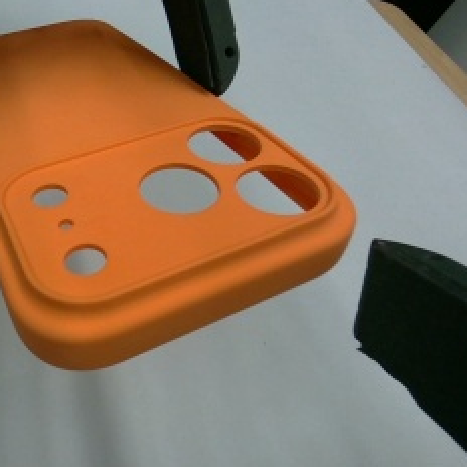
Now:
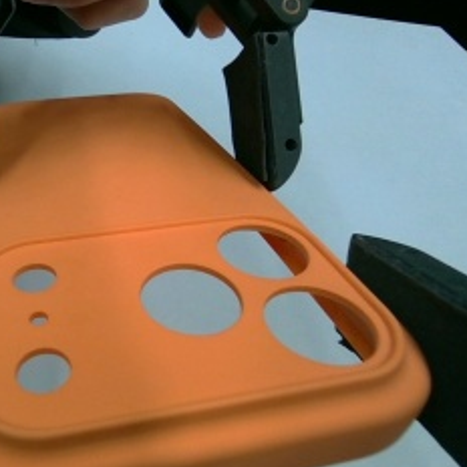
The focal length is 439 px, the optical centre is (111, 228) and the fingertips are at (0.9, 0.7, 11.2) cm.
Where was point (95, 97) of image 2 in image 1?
[30, 30]
